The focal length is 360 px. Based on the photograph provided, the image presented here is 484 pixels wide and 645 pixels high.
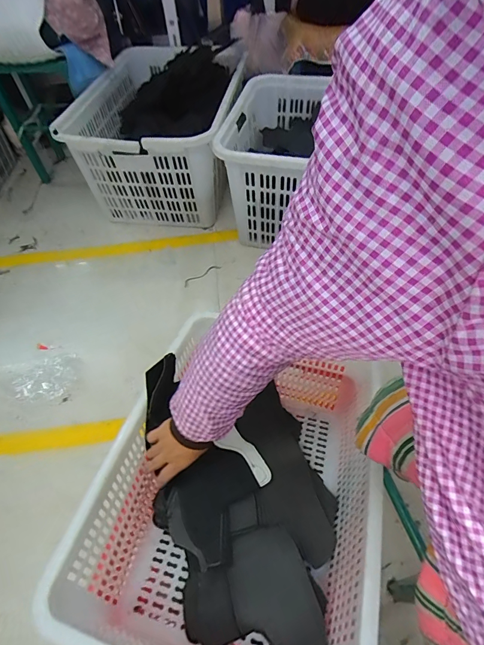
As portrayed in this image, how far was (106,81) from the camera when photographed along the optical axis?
57.87 inches

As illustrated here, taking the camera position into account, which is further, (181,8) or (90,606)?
(181,8)

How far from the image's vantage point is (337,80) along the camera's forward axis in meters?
0.21

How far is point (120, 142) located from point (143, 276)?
1.484 ft

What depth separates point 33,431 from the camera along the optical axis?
1.01 metres

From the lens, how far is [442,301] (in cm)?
20.2

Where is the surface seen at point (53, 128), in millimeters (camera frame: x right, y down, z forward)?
(-643, -663, 1232)

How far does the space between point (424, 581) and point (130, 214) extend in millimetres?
1463

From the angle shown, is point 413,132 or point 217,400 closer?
point 413,132

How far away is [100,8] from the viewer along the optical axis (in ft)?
4.56

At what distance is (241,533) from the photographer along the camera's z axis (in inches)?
25.58

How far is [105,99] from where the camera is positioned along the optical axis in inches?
57.92

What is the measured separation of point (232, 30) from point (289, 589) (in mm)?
1929

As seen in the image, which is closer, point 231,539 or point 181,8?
point 231,539

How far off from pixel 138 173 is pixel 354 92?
124.3 cm

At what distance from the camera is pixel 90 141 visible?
1207mm

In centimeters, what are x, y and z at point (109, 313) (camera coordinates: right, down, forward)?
(-45.5, -3.0, 123.8)

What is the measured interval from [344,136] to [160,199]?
129.0 centimetres

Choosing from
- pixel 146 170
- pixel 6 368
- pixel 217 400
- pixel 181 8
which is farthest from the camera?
pixel 181 8

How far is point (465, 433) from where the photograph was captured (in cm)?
32.2

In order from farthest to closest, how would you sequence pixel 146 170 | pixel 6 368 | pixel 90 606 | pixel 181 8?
pixel 181 8 → pixel 146 170 → pixel 6 368 → pixel 90 606

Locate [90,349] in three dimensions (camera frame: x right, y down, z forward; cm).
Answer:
(-49.0, 8.8, 116.9)

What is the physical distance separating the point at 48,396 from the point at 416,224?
3.692ft
